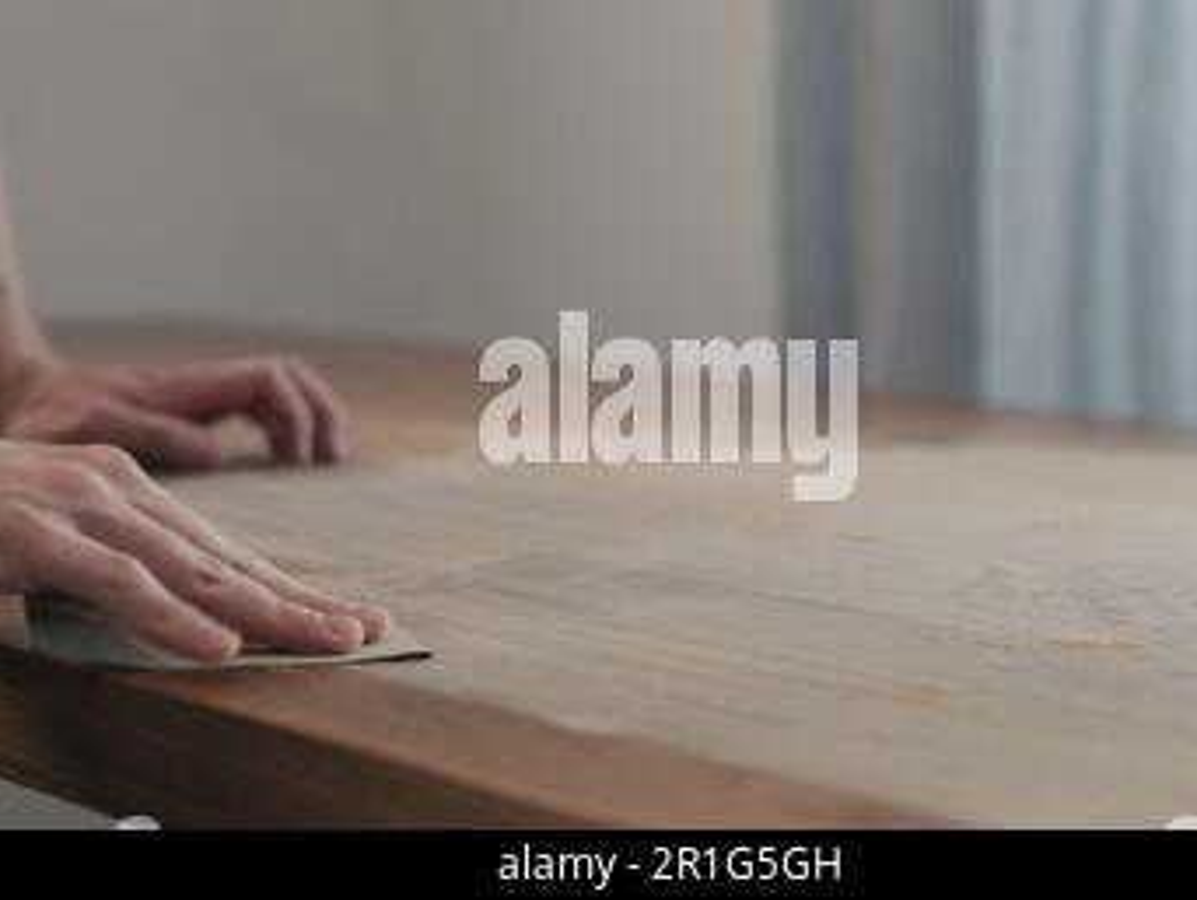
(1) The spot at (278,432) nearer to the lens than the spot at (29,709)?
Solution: no
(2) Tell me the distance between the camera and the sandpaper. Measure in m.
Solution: Close to 1.25 metres.
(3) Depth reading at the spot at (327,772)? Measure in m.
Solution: Somewhere near 1.17 metres.
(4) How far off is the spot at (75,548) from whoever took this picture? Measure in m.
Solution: It's 1.25 metres away.
